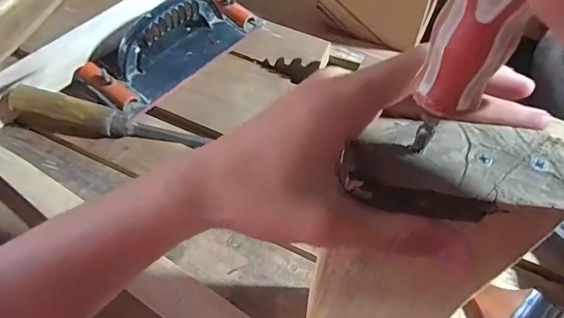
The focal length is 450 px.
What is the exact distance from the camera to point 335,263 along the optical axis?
0.260 metres

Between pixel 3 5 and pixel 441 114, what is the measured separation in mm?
589

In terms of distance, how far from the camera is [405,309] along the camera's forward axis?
0.990ft

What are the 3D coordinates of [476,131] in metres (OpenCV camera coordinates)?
(0.088, -0.013, 0.206)

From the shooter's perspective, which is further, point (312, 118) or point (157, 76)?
point (157, 76)

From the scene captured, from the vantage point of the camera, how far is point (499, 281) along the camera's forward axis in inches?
16.59

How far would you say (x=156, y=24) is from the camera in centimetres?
49.8

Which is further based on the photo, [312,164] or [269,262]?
[269,262]

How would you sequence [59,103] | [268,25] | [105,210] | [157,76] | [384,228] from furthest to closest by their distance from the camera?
[268,25], [157,76], [59,103], [105,210], [384,228]

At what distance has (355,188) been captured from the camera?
19.3cm

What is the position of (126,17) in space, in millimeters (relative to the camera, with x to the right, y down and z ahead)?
(-194, -175, 552)

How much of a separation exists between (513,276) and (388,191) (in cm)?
31.7

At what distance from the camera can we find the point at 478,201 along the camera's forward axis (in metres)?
0.189

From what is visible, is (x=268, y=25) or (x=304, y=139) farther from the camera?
(x=268, y=25)

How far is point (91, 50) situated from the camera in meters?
0.527

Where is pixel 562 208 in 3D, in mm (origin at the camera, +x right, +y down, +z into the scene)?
(114, 20, 184)

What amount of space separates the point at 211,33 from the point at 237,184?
0.410 meters

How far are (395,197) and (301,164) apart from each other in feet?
0.139

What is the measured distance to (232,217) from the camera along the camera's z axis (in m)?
0.208

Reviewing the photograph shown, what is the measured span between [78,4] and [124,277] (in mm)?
486

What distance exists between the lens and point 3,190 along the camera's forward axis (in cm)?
44.4

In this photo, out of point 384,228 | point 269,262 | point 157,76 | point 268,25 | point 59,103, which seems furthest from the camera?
point 268,25

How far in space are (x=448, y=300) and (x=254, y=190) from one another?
15.2cm
